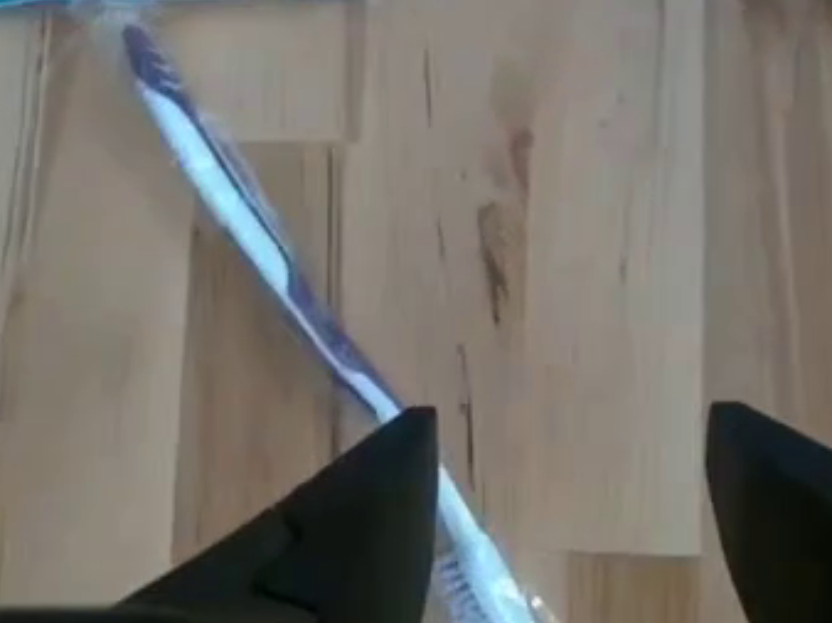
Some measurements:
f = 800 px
<question>What is the separation between the fingertips and the purple-and-white toothbrush located at (301,316) in inches? Return JSON.</question>
<answer>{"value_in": 4.3}</answer>
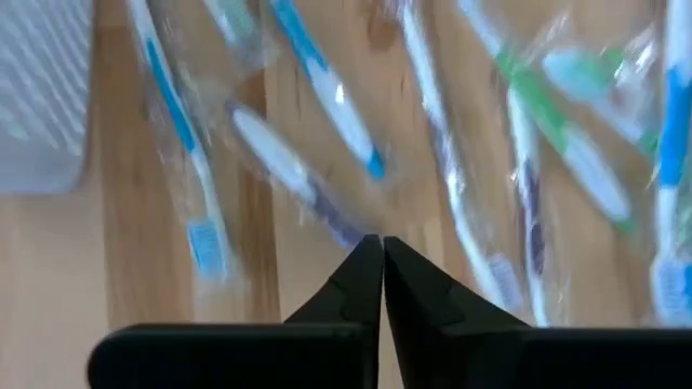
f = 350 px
<question>What is the separation between the fingertips and the white basket located at (43,97) in inches? Return JSON.</question>
<answer>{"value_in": 6.2}</answer>
